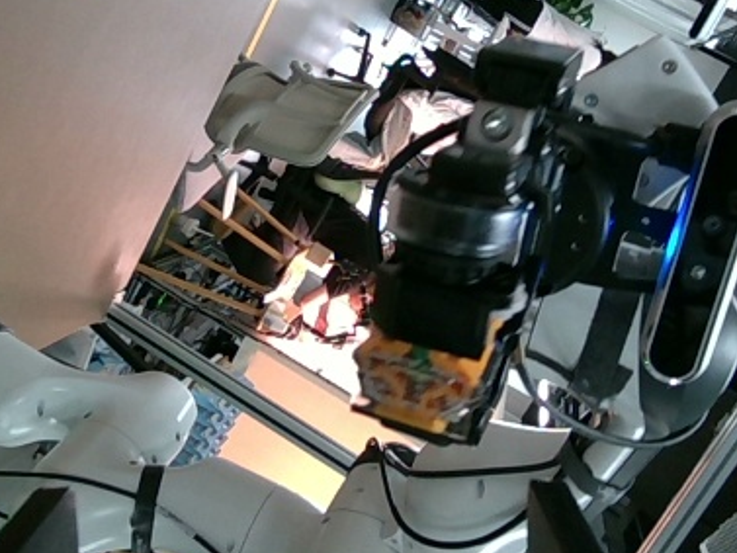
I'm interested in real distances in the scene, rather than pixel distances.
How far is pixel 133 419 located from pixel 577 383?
24.40 inches

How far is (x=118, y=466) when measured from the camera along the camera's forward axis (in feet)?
2.610

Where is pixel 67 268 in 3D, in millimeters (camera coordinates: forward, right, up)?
(1273, -509, 14)

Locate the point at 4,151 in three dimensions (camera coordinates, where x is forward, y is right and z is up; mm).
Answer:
(941, -462, 159)

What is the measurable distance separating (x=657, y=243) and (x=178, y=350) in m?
1.339

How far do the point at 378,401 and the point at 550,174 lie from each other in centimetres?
10.9

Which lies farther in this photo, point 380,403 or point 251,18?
point 251,18

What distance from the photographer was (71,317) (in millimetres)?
1393

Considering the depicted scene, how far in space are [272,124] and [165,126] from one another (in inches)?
34.13

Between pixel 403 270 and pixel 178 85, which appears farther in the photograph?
pixel 178 85

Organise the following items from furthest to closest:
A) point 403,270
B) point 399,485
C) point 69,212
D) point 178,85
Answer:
point 178,85 → point 69,212 → point 399,485 → point 403,270

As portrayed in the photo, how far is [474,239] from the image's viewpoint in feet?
0.849

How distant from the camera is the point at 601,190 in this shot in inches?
11.99

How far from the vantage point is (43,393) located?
2.773 feet

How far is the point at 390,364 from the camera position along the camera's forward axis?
0.284 meters

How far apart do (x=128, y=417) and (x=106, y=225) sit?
561 millimetres

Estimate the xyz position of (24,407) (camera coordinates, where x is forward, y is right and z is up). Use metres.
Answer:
(0.835, -0.377, -0.143)

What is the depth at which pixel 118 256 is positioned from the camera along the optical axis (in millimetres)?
1436

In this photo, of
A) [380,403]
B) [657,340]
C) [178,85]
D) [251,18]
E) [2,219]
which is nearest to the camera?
[380,403]

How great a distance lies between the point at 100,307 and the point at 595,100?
1.329 metres

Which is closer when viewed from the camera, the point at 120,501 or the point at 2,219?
the point at 120,501

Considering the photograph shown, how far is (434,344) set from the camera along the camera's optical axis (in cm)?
27.5

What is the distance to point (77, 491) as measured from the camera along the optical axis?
2.524 feet
